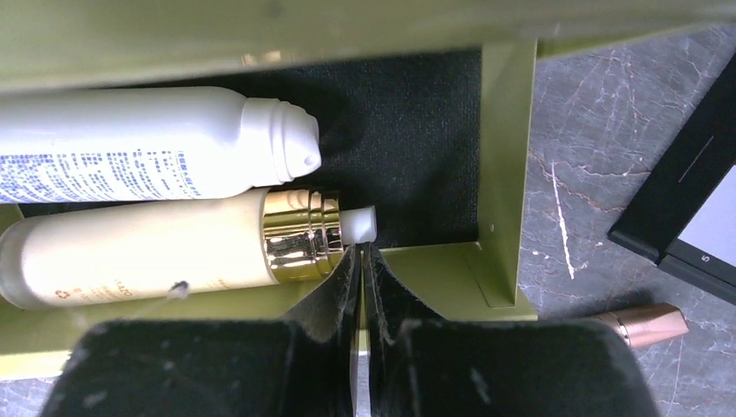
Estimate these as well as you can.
How do point column 167, row 381 and point column 647, row 221 compare, which is closer to the camera?
[1] point column 167, row 381 [2] point column 647, row 221

[1] point column 167, row 381

For point column 152, row 244 and point column 310, row 176, whose distance to the camera is larger?
[1] point column 152, row 244 [2] point column 310, row 176

[2] point column 310, row 176

Is point column 441, row 150 less than 11 inches out from the lens?
[1] Yes [2] No

[1] Yes

Please compare point column 527, row 92 and point column 649, row 307 and say which is nearer to the camera.
[1] point column 649, row 307 [2] point column 527, row 92

[2] point column 527, row 92

Any idea how far point column 152, row 244 is from point column 167, row 381?
[1] 2.7 inches [2] 1.3 inches [3] 5.4 inches

[3] 5.4 inches

How far do you reckon point column 649, row 307 is from point column 310, row 176?
[1] 13.5 inches [2] 4.5 inches [3] 7.8 inches [4] 2.6 inches

[3] 7.8 inches

I need the actual distance from point column 527, row 92 to point column 647, row 221, not the on-screen one.
[1] 0.8 inches [2] 2.5 inches [3] 1.4 inches [4] 4.5 inches

[4] 4.5 inches

